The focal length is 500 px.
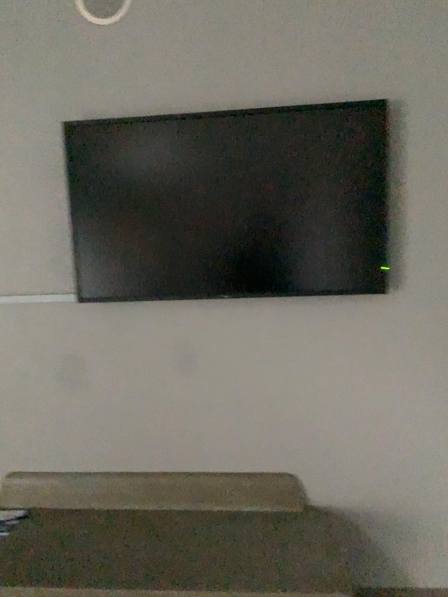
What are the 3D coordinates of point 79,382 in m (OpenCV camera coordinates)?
(-0.64, 0.40, 2.22)

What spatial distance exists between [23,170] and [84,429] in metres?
1.17

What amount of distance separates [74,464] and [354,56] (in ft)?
6.87

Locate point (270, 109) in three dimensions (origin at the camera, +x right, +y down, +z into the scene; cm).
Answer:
(18, -70, 191)

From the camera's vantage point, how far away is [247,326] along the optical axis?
6.89 feet

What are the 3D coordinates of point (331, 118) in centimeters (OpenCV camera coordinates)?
(41, -65, 188)

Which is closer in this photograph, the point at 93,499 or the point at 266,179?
the point at 266,179

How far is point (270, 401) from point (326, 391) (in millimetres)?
240

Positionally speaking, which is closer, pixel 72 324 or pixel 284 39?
pixel 284 39

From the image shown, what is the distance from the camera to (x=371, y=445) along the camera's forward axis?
2098mm

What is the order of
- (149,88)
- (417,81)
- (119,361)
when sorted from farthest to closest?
(119,361) > (149,88) > (417,81)

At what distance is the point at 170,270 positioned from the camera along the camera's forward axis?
6.61ft

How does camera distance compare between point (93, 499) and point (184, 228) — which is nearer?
point (184, 228)

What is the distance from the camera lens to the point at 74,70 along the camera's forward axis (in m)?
2.04

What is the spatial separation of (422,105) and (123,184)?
3.94 feet

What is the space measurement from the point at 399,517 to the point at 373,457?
0.29 m

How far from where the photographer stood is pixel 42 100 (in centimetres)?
208

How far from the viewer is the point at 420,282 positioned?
1985 mm

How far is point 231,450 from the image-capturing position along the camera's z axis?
85.7 inches

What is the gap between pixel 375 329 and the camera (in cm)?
204

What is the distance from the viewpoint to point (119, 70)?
2021mm

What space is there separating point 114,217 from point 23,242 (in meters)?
0.47

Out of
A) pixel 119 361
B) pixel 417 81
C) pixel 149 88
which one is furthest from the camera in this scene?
pixel 119 361
